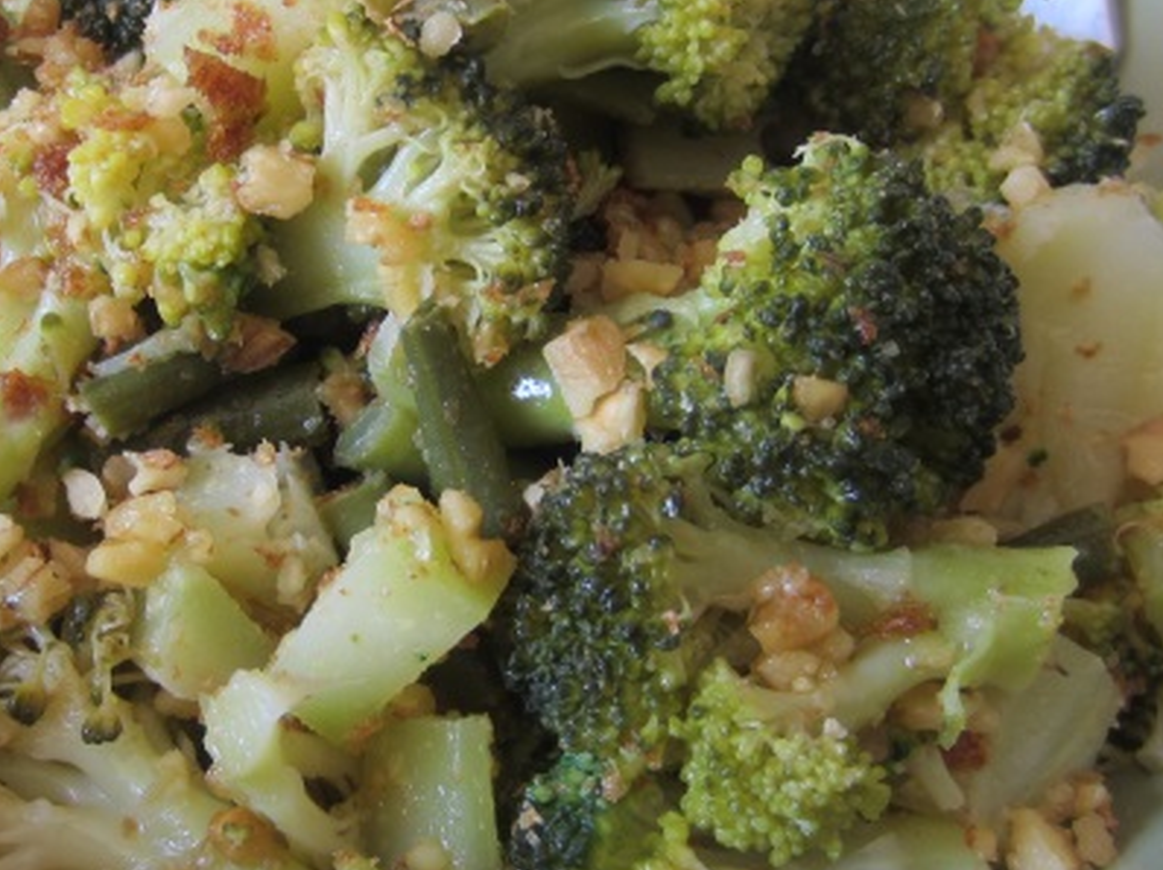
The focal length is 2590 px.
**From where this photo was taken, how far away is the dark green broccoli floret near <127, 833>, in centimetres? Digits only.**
23.6

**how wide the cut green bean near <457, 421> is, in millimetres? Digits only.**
6

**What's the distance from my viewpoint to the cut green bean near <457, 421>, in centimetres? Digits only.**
24.1

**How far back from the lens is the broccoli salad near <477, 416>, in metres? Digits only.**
0.243

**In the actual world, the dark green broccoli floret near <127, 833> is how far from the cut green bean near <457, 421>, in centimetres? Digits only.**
4.8

